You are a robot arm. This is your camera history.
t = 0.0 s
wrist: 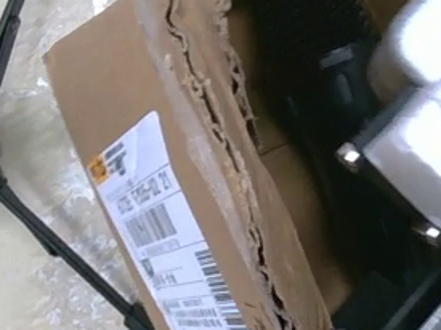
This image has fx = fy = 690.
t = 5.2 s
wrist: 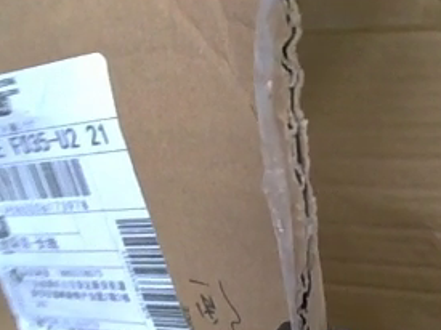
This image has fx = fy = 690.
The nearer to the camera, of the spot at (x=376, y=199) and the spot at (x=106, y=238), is the spot at (x=106, y=238).
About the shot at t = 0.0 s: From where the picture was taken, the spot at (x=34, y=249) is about 14 in away.
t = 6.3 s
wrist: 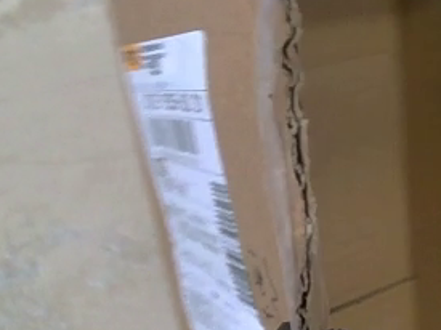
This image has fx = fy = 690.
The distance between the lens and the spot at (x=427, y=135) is 11 in.
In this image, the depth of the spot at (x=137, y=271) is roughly 17 in.
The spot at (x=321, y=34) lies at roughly 11 in from the camera.
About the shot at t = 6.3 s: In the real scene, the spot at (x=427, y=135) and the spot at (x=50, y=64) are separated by 11 in, point to point.
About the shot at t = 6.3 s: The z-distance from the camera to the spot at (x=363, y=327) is 12 in.
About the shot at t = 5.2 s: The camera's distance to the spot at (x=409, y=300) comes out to 12 in.
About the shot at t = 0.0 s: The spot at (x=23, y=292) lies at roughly 14 in from the camera.
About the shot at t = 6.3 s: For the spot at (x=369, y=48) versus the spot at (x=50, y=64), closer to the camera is the spot at (x=369, y=48).
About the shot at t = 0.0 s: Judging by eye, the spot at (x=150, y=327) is 14 in from the camera.
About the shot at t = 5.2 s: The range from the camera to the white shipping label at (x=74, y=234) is 8 in.
